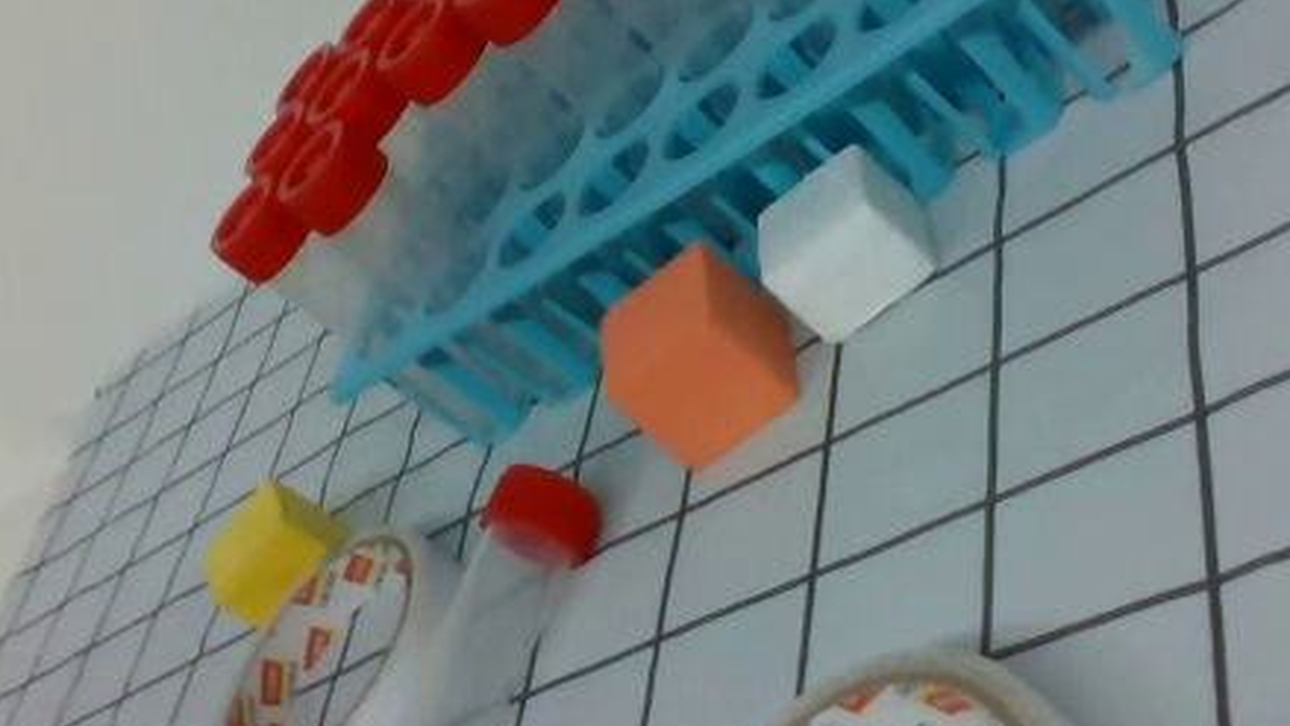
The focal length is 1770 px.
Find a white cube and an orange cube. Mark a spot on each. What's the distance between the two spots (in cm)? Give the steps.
White cube: at (847, 251), depth ≈ 41.7 cm
Orange cube: at (697, 342), depth ≈ 41.9 cm
Gap in the image plane ≈ 4.1 cm
Depth gap = 41.9 - 41.7 = 0.2 cm
Total distance = √(gap in the image plane² + depth gap²) = √(4.1² + 0.2²) = 4.1 cm
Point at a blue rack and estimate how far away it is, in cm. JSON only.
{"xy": [944, 45], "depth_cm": 41.7}
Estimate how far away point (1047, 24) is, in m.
0.40
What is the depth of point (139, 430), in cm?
79.1
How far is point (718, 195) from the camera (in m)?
0.45
